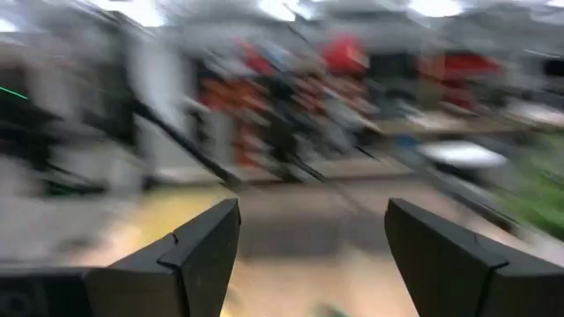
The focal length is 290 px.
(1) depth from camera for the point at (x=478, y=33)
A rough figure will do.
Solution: 2124 millimeters
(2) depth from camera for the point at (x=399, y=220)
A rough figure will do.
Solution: 94 millimeters
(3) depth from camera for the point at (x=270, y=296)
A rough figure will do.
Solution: 356 millimeters
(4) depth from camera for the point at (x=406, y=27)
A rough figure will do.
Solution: 2015 millimeters
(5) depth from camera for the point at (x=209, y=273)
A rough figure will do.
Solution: 76 millimeters
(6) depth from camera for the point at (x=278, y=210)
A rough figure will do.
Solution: 526 millimeters
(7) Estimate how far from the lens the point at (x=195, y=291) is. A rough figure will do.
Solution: 68 millimeters
